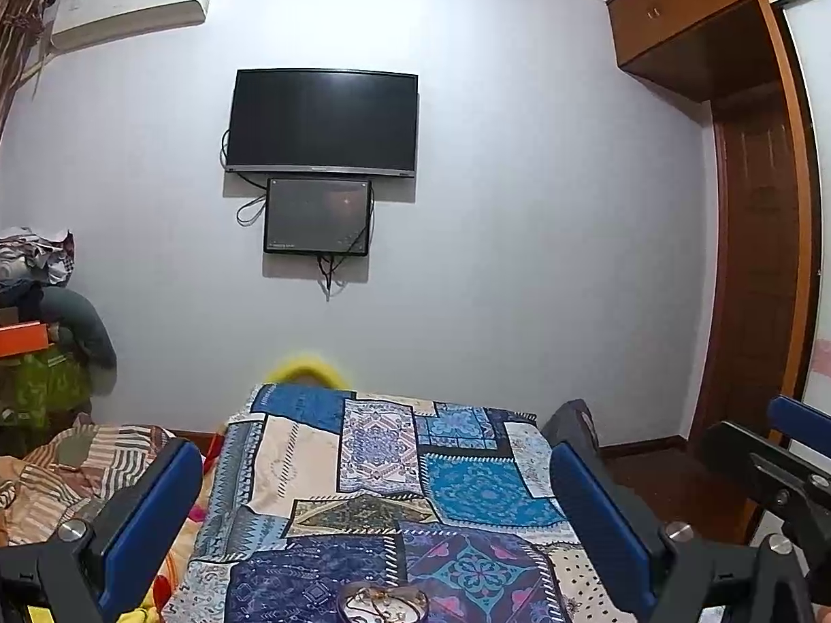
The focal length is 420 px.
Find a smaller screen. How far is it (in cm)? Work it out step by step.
Pixel: (318, 217)
Edges: (264, 216), (371, 220)
Size in pixels = √((371 - 264)² + (220 - 216)²) = 107 px
Real size ≈ 40.0 cm
Distance from the camera = focal length · real size / size in pixels = 420 · 40.0 / 107 = 157.0 cm
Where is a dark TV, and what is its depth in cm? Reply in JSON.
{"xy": [322, 122], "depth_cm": 144.1}
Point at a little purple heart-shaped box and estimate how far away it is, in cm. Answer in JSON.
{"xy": [382, 617], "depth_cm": 36.1}
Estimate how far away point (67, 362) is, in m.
1.339
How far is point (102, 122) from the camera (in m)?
1.401
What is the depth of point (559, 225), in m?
1.654
